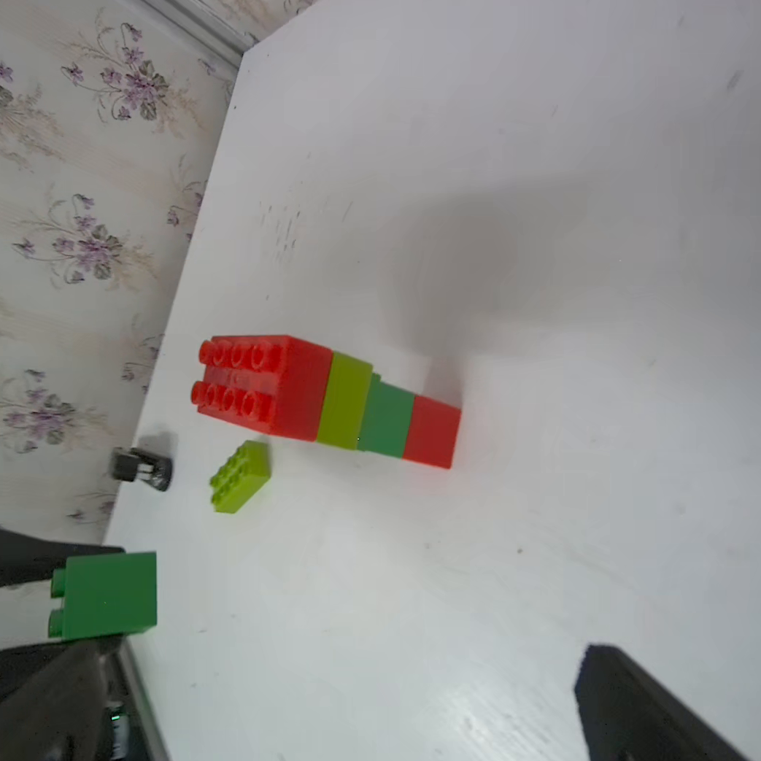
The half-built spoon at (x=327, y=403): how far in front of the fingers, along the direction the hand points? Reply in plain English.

Roughly 99 mm.

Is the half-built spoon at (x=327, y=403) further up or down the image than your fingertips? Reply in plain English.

In the image, the half-built spoon at (x=327, y=403) appears further up.

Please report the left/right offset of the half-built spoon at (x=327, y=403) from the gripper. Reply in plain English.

4 mm left, roughly.

